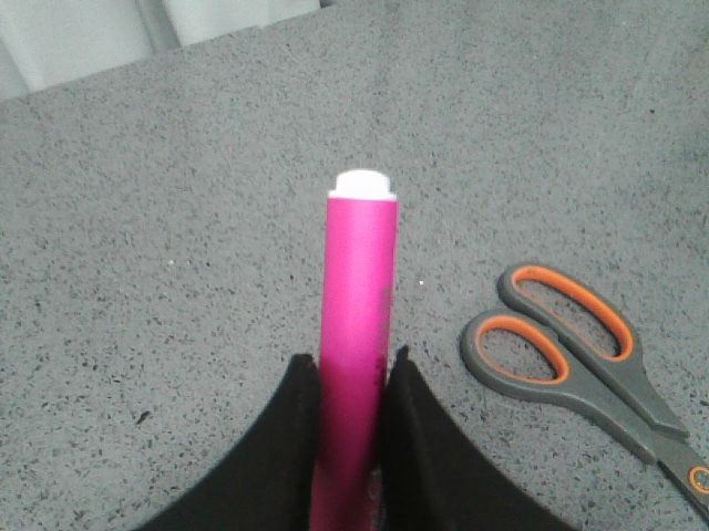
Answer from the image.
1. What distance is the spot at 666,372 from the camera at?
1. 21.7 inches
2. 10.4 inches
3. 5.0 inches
2.
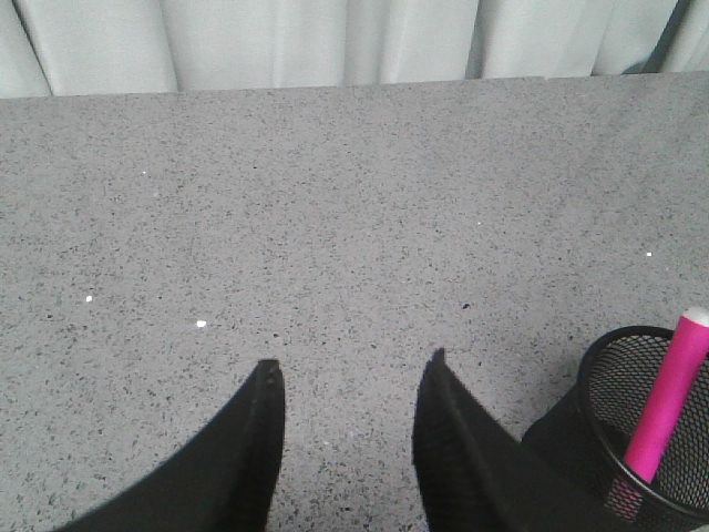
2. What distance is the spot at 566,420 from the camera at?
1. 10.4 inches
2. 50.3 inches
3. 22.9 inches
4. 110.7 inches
1.
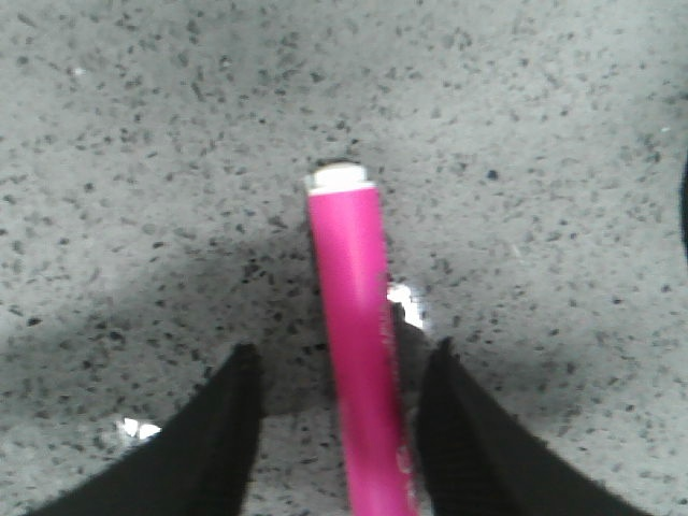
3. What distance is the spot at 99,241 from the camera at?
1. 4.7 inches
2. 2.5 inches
1.
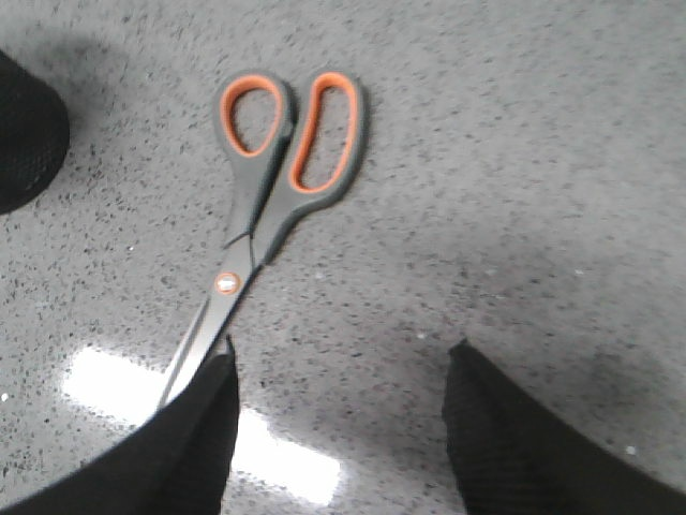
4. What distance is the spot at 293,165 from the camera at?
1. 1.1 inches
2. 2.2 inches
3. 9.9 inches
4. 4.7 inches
3.
